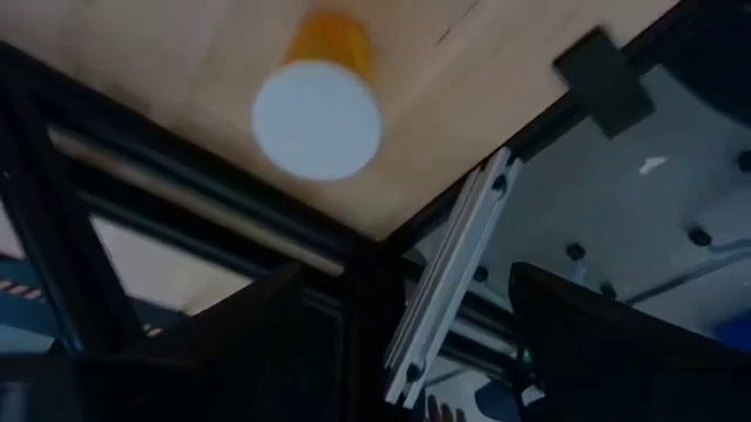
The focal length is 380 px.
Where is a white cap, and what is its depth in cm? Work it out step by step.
Position in the image: (313, 111)
Edge pixels: (260, 91), (377, 150)
Apparent span = √((377 - 260)² + (150 - 91)²) = 131 px
Actual span ≈ 4.4 cm
Depth = focal length × actual span / apparent span = 380 × 4.4 / 131 = 12.8 cm
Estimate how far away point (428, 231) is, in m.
0.259
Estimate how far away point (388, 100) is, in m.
0.200
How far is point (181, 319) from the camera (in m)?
0.350
